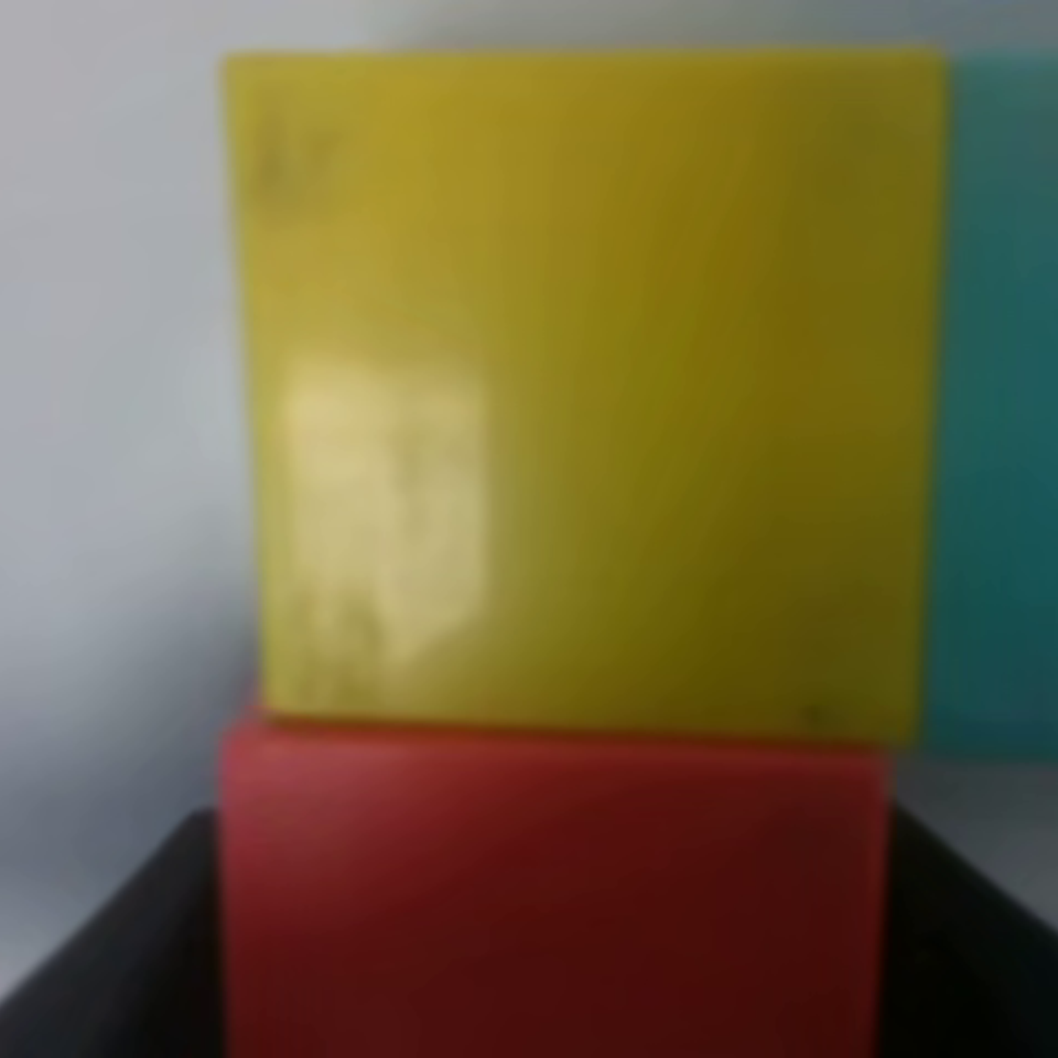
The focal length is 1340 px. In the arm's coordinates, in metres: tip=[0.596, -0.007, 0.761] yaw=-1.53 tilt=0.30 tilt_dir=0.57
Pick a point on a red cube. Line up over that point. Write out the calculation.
Red cube: at (552, 893)
Where the gripper would land: (506, 864)
Gap right in the picture ≈ 0.005 m
Gap up in the picture ≈ 0.009 m (measured parallel to the ground, though from here the point appears below the landing spot)
Picture right, in the arm's axes = (cos(yaw), sin(yaw)) = (cos(-1.53), sin(-1.53)) = (0.041, -0.999)
Picture up, in the arm's axes = (-sin(yaw), cos(yaw)) = (0.999, 0.041)
Move = gap right · picture right + gap up · picture up = 0.005 · (0.041, -0.999) + 0.009 · (0.999, 0.041) = (0.009, -0.005) m
New position = tip + move = (0.596, -0.007) + (0.009, -0.005) = (0.605, -0.012) m
Distance to move = √(0.009² + (-0.005)²) = 0.010 m
Lined up to begin with (within 0.02 m)? 0.010 < 0.02, so yes
